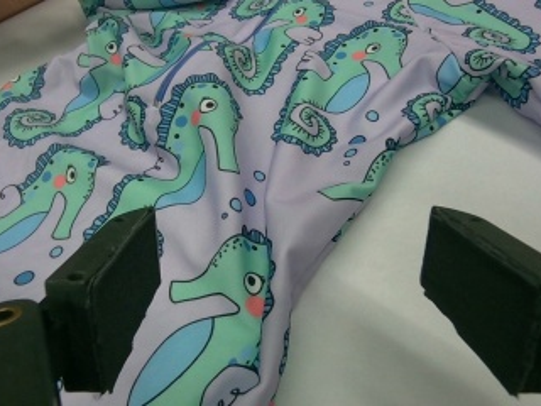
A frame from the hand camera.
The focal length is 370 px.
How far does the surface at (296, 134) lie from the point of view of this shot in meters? 0.169 m.
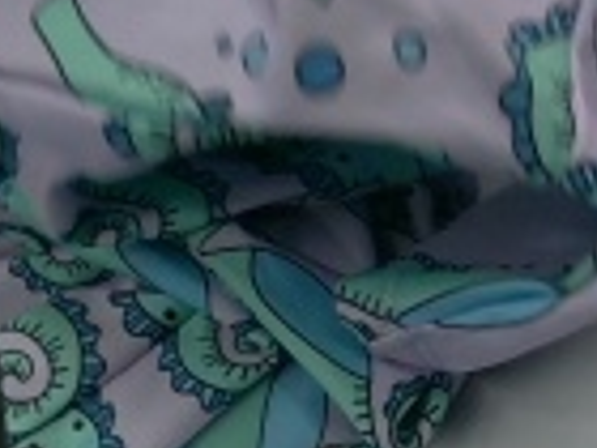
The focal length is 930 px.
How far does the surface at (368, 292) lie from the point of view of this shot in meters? 0.193 m.
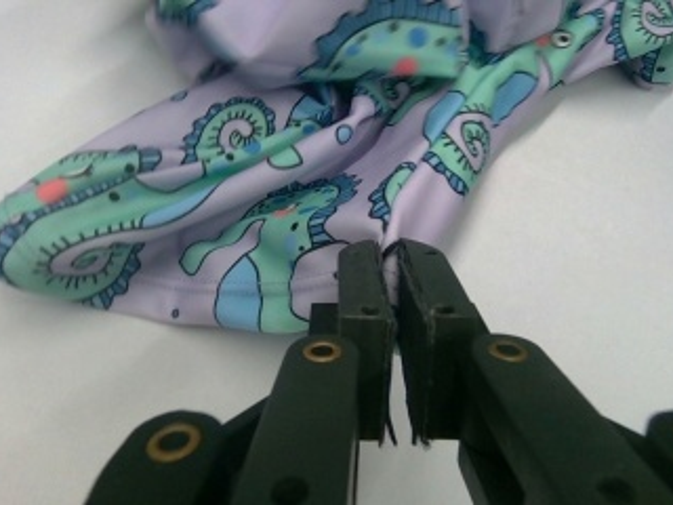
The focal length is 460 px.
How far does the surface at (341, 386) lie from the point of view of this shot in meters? 0.064 m.
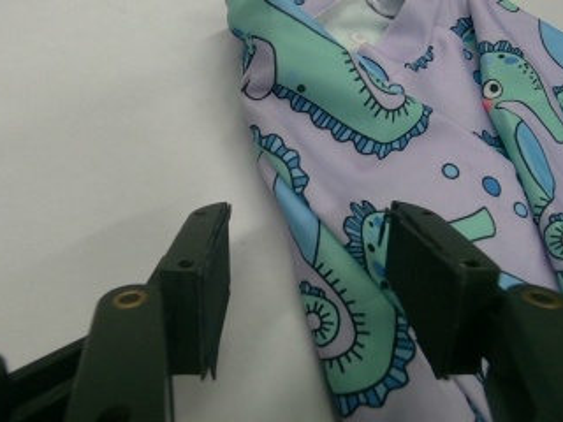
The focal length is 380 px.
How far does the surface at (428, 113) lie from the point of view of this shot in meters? 0.138 m.
